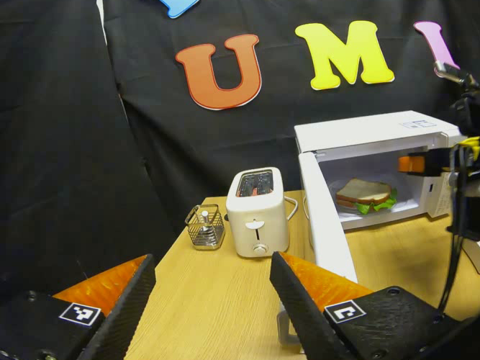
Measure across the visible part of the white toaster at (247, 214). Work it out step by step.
Actual span ≈ 11.3 cm
Edges: (227, 218), (285, 208)
Apparent span = √((285 − 227)² + (218 − 208)²) = 59 px
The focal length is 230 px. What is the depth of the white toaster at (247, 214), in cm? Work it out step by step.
Distance from the camera = focal length × actual span / apparent span = 230 × 11.3 / 59 = 44.1 cm
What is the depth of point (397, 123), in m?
0.417
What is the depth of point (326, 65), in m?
0.668
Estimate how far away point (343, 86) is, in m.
0.676
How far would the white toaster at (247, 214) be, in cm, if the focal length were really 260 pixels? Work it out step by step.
Distance from the camera = focal length × actual span / apparent span = 260 × 11.3 / 59 = 49.8 cm
